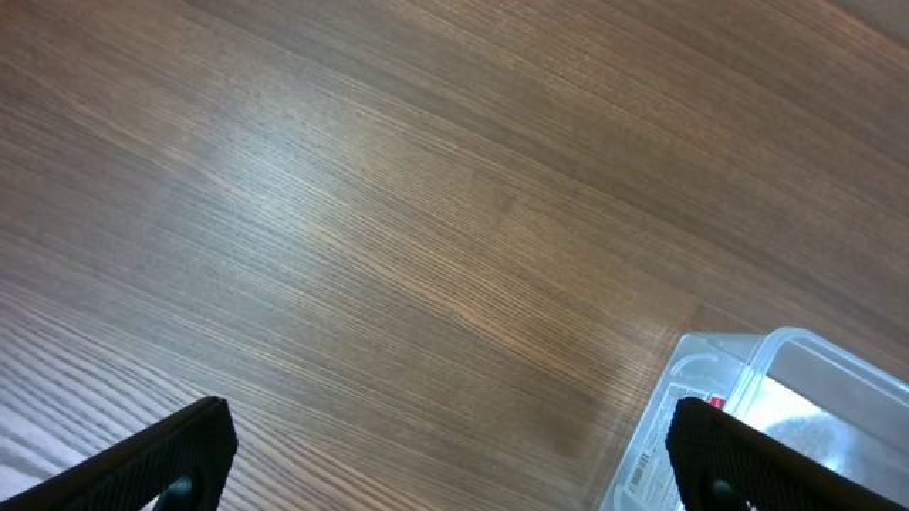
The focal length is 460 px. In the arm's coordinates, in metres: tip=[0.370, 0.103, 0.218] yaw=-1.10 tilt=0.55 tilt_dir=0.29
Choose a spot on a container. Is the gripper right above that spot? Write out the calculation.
Container: at (790, 383)
Where the gripper would land: (418, 333)
Offset right in the picture ≈ 0.289 m
Offset up in the picture ≈ -0.039 m
Picture right, in the arm's axes = (cos(yaw), sin(yaw)) = (cos(-1.10), sin(-1.10)) = (0.454, -0.891)
Picture up, in the arm's axes = (-sin(yaw), cos(yaw)) = (0.891, 0.454)
Move = offset right × picture right + offset up × picture up = 0.289 × (0.454, -0.891) + (-0.039) × (0.891, 0.454) = (0.096, -0.275) m
New position = tip + move = (0.370, 0.103) + (0.096, -0.275) = (0.466, -0.172) m
Length of the move = √(0.096² + (-0.275)²) = 0.291 m
Lined up (within 0.02 m)? 0.291 ≥ 0.02, so no
